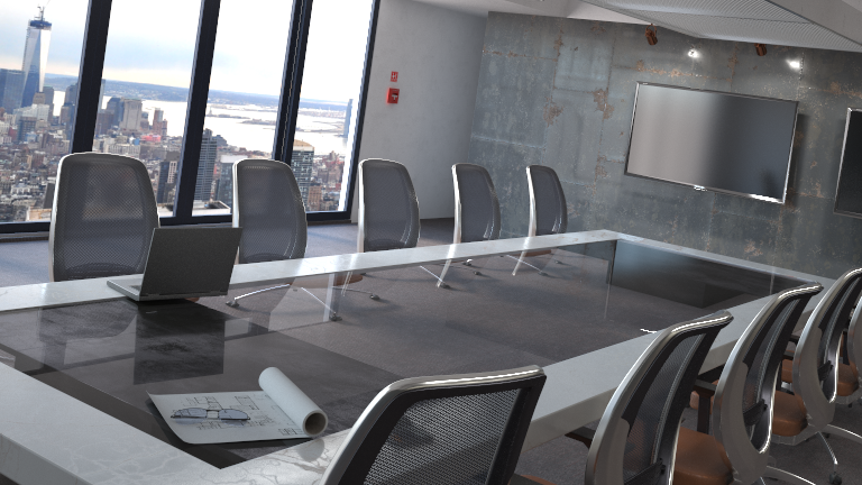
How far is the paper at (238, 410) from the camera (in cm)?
259.8
